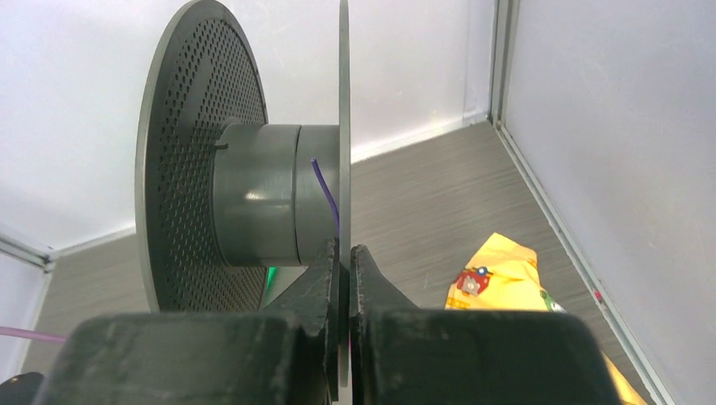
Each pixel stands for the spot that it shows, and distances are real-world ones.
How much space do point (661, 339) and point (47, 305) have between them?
1.182m

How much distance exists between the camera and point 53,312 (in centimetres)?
82.5

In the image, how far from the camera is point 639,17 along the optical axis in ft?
1.219

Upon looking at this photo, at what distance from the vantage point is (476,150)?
0.762 metres

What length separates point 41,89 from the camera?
23.79 inches

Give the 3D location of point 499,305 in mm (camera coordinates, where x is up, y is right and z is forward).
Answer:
(-153, 225, 561)

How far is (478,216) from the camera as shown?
26.85 inches

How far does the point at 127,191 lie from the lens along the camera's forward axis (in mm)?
825

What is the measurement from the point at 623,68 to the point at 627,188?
0.152 m

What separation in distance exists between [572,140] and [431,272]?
0.310 m

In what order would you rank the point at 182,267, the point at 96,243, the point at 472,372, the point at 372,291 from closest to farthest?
the point at 472,372
the point at 372,291
the point at 182,267
the point at 96,243

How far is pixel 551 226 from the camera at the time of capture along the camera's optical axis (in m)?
0.636

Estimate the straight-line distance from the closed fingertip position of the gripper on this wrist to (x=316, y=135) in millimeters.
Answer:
59

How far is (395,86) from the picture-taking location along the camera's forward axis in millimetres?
727

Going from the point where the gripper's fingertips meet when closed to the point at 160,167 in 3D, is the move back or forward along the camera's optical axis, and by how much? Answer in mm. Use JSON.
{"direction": "back", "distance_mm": 29}

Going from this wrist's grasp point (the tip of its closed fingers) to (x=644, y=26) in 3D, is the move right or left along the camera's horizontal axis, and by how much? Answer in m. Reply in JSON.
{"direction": "right", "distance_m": 0.300}

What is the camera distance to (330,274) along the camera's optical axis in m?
0.106

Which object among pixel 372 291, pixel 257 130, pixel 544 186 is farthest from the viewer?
pixel 544 186

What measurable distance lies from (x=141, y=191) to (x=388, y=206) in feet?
2.121

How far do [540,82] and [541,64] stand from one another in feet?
0.103

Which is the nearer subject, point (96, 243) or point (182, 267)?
point (182, 267)

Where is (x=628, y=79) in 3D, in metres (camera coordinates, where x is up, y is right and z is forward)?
(0.145, 0.313, 0.411)

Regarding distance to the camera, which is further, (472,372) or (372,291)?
(372,291)

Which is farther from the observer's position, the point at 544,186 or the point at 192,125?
the point at 544,186

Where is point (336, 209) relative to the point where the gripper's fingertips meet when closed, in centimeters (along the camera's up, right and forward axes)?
(1.7, -0.4, 1.2)

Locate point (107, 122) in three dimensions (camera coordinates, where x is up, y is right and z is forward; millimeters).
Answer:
(157, -459, 675)

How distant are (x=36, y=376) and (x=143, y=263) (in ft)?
1.227
